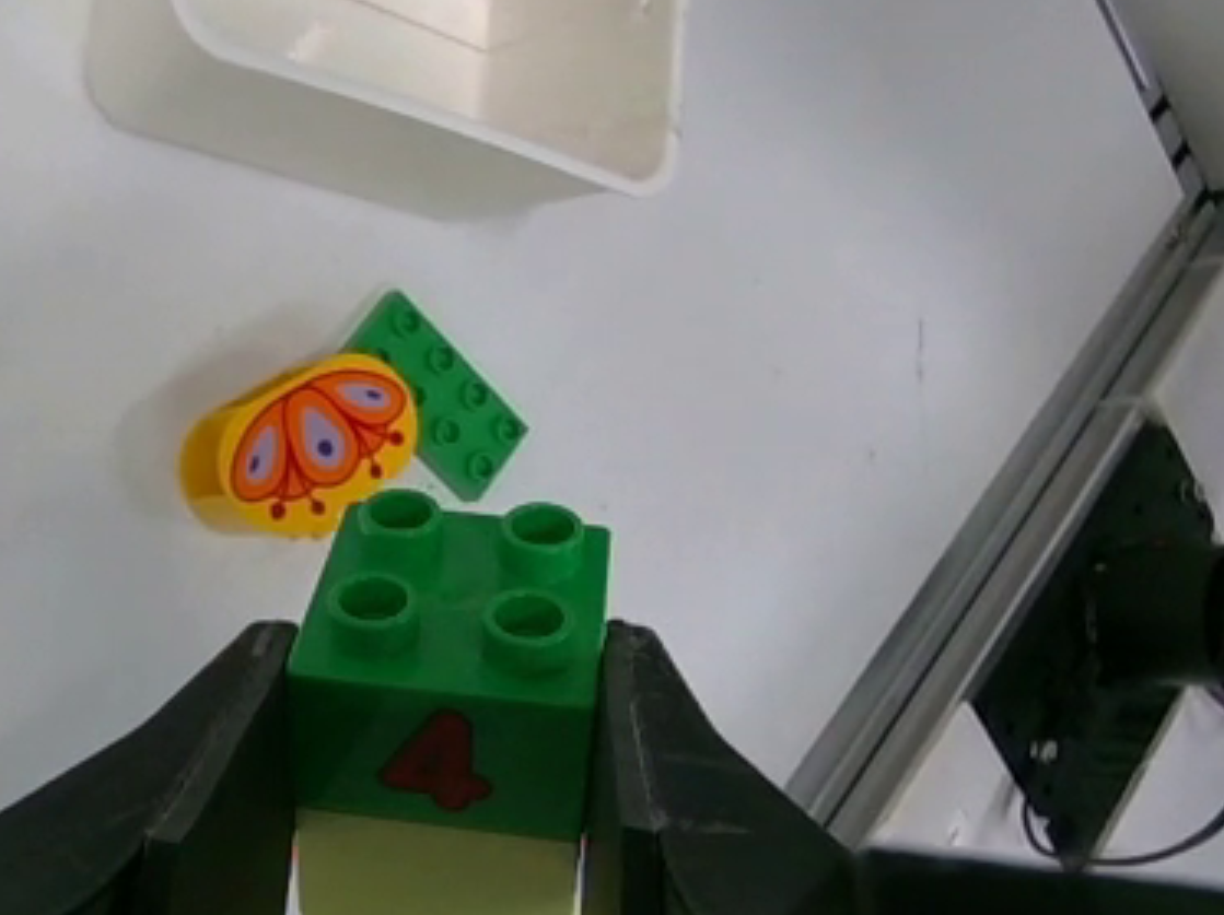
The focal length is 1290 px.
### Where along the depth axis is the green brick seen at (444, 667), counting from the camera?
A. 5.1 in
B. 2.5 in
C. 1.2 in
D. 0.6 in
A.

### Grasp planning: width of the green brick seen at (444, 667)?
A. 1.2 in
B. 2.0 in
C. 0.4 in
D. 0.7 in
A.

